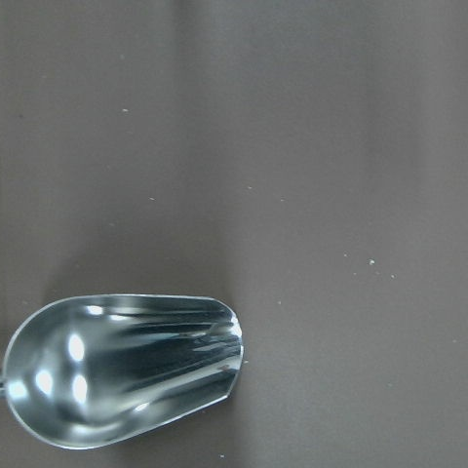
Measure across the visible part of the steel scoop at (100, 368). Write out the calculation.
True size ≈ 9.9 cm
Edge pixels: (97, 295), (105, 445)
Size in the image = sqrt((105 - 97)^2 + (445 - 295)^2) = 150 px
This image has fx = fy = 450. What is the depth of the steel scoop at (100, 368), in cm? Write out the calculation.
Distance = focal length * true size / size in the image = 450 * 9.9 / 150 = 29.7 cm
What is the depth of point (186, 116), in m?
0.316
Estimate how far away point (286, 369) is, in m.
0.323
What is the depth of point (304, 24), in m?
0.310
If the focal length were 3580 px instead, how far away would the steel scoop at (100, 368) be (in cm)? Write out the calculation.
Distance = focal length * true size / size in the image = 3580 * 9.9 / 150 = 236.3 cm
